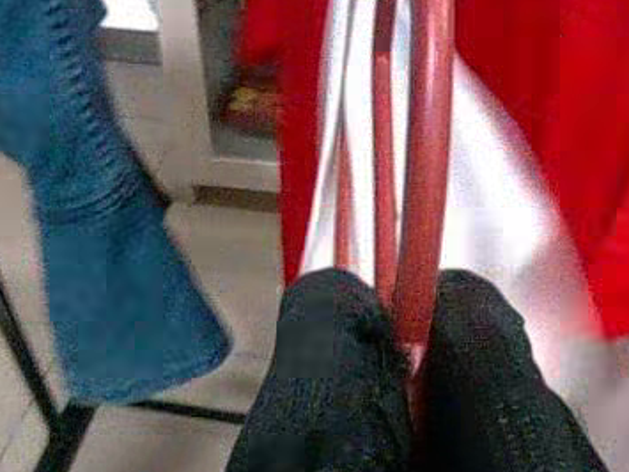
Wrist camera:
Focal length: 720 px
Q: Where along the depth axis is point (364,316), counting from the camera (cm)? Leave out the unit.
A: 7.6
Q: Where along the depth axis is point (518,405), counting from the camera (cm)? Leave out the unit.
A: 6.6
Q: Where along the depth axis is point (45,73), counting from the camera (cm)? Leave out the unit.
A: 33.2
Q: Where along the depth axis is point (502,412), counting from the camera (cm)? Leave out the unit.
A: 6.5
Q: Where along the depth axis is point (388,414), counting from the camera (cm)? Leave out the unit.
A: 6.6
